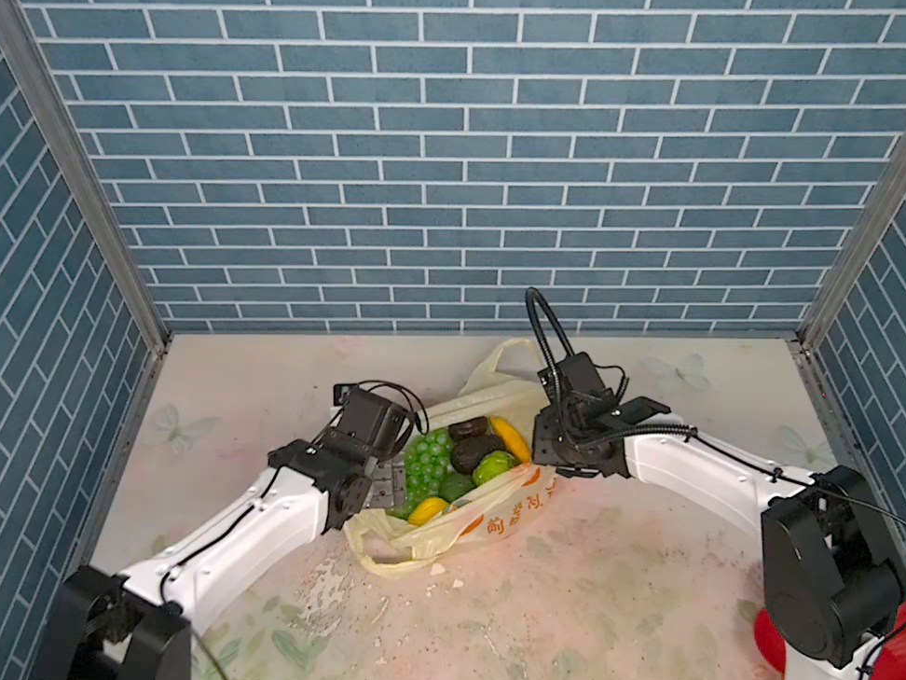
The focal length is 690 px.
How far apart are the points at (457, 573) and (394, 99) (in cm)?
65.2
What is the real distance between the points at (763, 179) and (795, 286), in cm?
25.0
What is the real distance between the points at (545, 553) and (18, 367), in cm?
73.8
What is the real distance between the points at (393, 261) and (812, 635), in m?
0.843
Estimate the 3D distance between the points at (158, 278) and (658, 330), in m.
0.896
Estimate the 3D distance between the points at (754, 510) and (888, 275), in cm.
73.1
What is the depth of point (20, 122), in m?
0.894
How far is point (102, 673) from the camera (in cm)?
47.3
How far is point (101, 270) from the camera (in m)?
1.100
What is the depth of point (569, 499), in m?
1.020
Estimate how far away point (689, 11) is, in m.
0.849
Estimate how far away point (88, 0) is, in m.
0.840
